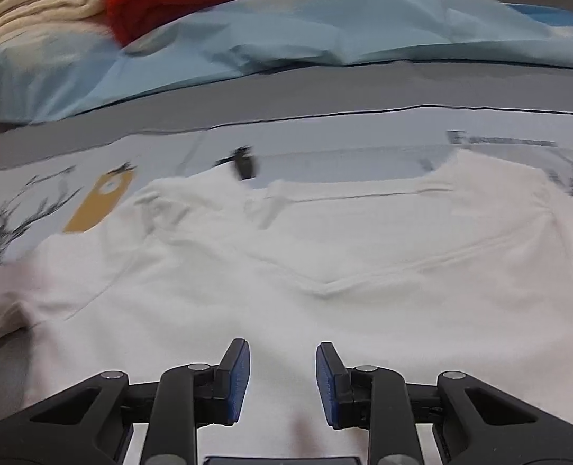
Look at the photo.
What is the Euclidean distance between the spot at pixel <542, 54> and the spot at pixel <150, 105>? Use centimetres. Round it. approx. 67cm
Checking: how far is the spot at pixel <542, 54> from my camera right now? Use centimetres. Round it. approx. 49cm
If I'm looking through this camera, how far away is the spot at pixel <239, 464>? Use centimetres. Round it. approx. 6cm
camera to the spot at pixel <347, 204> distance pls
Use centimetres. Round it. approx. 36cm
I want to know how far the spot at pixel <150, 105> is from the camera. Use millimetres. approx. 648mm
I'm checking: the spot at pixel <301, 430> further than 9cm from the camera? yes
